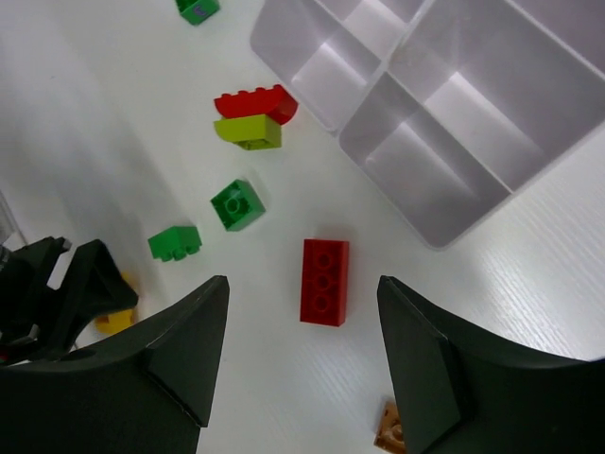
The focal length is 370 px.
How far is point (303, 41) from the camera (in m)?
0.287
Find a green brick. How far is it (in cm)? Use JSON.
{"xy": [196, 16], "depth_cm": 33.8}
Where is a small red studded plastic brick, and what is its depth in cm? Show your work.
Position in the image: (326, 255)
Edge pixels: (322, 323), (326, 240)
Span in the image = √((326 - 322)² + (323 - 240)²) = 83 px
Actual span ≈ 6.3 cm
Distance = focal length × actual span / span in the image = 370 × 6.3 / 83 = 28.1 cm
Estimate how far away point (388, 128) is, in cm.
27.1
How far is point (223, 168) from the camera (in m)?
0.336
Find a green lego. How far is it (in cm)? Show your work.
Position in the image: (238, 205)
Edge pixels: (219, 217), (255, 193)
Span in the image = √((255 - 219)² + (217 - 193)²) = 43 px
Actual span ≈ 3.6 cm
Distance = focal length × actual span / span in the image = 370 × 3.6 / 43 = 31.0 cm
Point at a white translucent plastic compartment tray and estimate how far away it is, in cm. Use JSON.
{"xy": [452, 98], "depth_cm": 26.9}
